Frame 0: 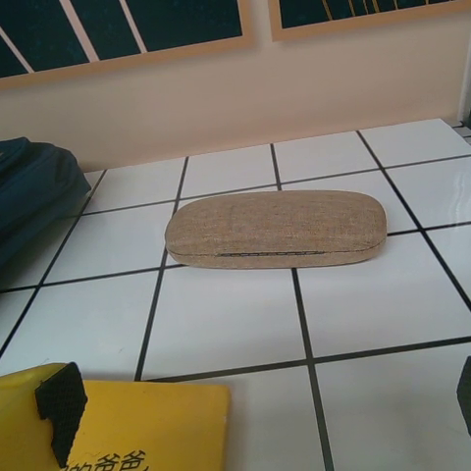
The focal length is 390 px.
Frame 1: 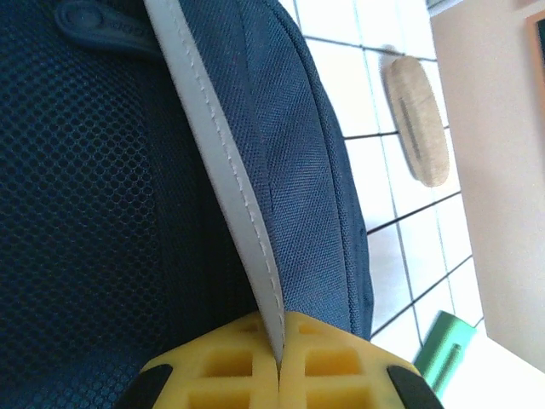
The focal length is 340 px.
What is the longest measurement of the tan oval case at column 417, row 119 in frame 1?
16.1 centimeters, roughly.
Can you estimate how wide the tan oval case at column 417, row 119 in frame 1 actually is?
Something like 5.1 centimeters.
